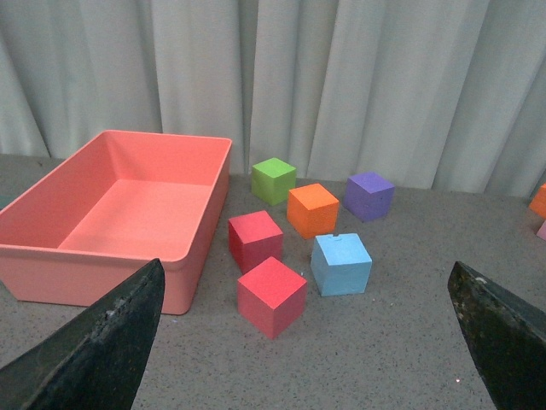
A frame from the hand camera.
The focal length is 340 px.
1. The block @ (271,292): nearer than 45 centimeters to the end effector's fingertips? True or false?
True
